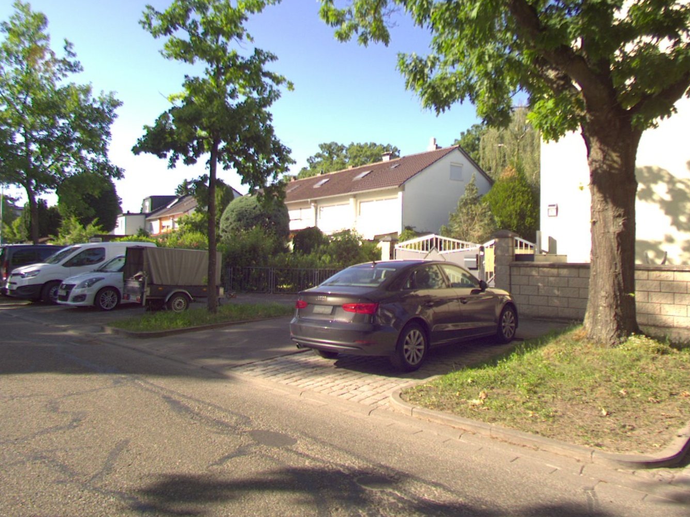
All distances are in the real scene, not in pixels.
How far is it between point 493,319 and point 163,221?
57870mm

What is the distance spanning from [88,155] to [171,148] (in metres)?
12.2

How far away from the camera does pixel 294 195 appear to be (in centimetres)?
4263

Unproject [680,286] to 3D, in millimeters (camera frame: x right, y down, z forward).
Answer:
(5904, 475, 9061)

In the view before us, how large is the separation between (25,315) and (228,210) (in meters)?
17.5

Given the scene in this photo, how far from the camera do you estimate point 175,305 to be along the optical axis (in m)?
12.7

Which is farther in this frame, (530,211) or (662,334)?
(530,211)

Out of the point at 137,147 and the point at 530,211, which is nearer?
the point at 137,147

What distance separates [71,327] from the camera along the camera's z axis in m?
10.7

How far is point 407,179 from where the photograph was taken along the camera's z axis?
30.8m

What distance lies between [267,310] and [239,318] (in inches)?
41.4

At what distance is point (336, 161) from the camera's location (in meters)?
64.6

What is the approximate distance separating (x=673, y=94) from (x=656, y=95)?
176 millimetres

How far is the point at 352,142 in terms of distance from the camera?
7279cm

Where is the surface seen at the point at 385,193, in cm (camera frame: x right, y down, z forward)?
(257, -400, 3215)

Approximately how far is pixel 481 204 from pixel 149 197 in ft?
173

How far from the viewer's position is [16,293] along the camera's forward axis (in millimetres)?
15067

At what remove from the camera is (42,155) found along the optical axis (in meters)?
18.0

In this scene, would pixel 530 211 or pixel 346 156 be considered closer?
pixel 530 211

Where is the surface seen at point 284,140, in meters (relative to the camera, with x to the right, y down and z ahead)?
(-1.45, -2.74, 12.26)

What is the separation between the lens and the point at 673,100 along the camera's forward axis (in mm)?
5607

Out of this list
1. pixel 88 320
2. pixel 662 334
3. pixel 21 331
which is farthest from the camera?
pixel 88 320

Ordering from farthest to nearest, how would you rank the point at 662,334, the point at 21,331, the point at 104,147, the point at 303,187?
the point at 303,187, the point at 104,147, the point at 21,331, the point at 662,334
